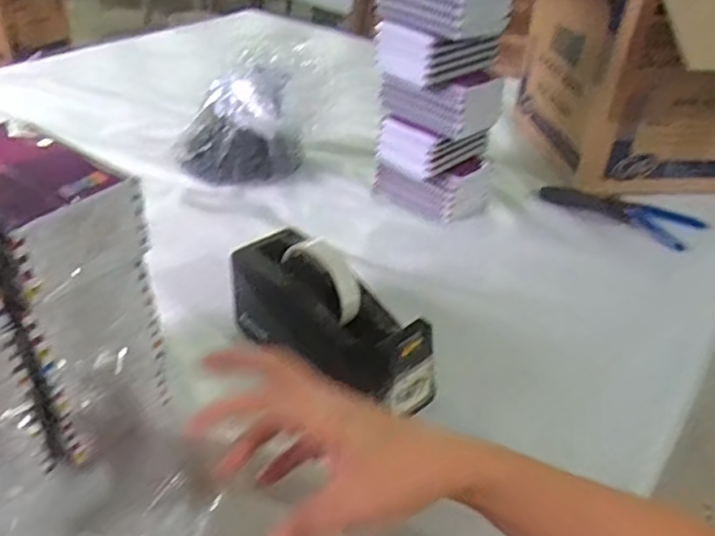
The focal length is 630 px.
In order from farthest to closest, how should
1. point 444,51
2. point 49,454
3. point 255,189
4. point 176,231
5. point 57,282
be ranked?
point 255,189
point 176,231
point 444,51
point 49,454
point 57,282

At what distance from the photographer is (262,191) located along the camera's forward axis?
0.849 m

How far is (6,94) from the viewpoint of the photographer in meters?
1.063

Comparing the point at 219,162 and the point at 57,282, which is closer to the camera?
the point at 57,282

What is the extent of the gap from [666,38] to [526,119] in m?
0.334

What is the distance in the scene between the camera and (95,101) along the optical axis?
1103 millimetres

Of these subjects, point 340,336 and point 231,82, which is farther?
point 231,82

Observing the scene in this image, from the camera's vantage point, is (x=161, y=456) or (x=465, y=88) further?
(x=465, y=88)

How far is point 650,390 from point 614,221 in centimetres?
23.7

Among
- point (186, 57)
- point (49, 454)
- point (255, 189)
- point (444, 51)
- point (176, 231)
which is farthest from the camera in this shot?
point (186, 57)

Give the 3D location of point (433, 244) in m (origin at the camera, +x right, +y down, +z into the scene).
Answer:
(0.093, -0.029, 0.772)

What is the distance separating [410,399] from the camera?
521 millimetres

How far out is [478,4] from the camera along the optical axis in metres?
0.742

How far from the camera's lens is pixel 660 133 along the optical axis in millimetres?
864

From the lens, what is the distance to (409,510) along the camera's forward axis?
0.324 metres

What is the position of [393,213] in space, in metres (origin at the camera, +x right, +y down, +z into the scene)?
(0.046, -0.069, 0.803)

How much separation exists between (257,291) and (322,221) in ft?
0.785

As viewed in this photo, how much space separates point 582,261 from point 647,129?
0.227 metres

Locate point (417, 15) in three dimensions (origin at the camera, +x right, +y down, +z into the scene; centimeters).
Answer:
(6.5, -27.8, 69.9)

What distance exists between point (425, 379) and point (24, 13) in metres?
1.989

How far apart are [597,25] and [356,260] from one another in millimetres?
437

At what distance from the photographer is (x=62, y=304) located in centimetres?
39.6

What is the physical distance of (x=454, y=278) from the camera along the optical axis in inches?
30.01
